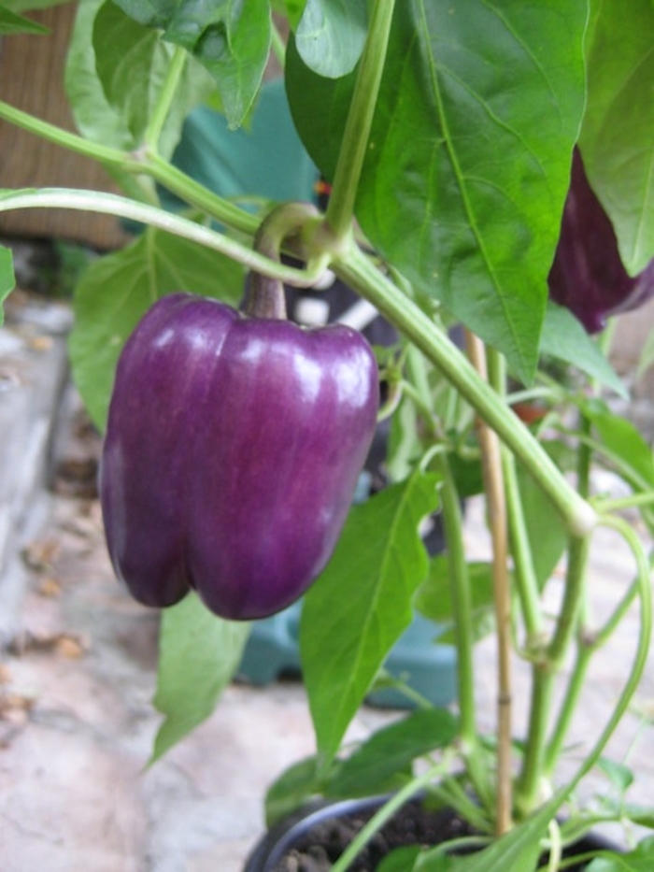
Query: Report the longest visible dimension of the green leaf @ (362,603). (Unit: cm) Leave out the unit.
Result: 9.5
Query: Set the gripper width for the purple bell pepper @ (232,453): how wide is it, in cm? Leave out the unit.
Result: 6.9
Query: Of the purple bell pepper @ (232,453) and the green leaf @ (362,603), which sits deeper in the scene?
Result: green leaf
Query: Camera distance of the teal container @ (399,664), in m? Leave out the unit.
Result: 1.131
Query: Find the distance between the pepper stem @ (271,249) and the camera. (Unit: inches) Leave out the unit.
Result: 16.6
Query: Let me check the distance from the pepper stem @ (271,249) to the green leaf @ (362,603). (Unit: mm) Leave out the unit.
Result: 137
